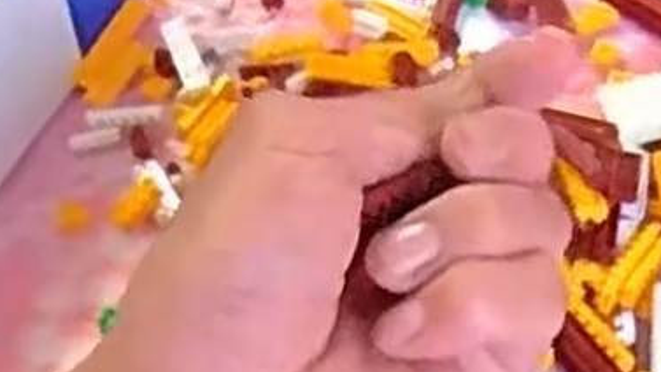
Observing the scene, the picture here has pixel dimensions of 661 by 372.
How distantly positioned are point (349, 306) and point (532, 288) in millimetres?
40

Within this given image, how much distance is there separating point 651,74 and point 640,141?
1.50 inches

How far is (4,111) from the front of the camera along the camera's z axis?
409mm

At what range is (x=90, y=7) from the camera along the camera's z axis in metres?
0.440

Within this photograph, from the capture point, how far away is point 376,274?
11.50 inches

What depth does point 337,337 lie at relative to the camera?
28.7cm

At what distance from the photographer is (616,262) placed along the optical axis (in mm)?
357

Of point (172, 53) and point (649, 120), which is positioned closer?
point (649, 120)

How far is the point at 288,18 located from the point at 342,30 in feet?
0.074

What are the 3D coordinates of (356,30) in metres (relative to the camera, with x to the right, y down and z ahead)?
(0.009, -0.051, 0.443)

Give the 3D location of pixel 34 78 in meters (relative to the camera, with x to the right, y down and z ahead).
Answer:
(-0.092, -0.034, 0.419)

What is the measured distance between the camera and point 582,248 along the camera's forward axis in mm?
362

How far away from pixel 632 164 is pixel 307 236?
137mm

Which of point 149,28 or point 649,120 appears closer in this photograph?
point 649,120

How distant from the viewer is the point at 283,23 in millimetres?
453

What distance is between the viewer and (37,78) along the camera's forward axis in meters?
0.422

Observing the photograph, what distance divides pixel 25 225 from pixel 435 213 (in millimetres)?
155

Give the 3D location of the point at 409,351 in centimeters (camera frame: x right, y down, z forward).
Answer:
(1.7, 3.5, 28.7)

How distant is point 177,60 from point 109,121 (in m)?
0.031

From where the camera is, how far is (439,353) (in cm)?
28.8
